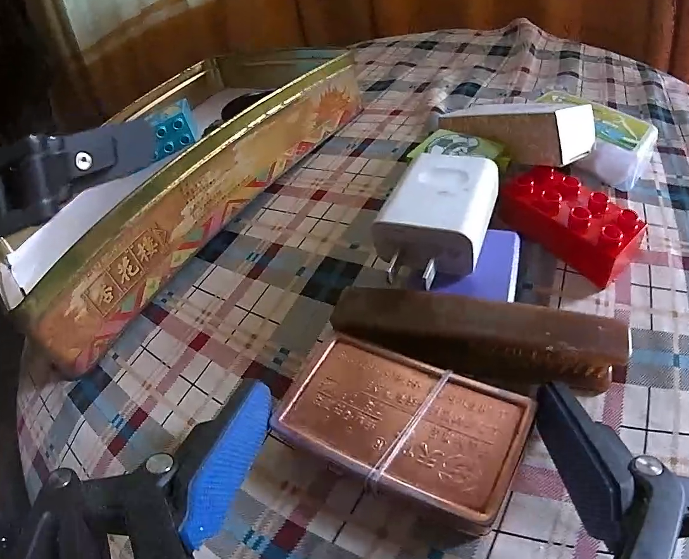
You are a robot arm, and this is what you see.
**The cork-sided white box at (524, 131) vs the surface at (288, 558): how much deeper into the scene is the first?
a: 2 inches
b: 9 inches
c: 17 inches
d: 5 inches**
a: 2 inches

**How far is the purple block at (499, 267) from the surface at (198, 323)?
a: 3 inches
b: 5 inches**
b: 5 inches

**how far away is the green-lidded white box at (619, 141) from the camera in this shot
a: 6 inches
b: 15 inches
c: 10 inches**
a: 6 inches

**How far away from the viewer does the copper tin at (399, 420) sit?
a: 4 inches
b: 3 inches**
a: 4 inches

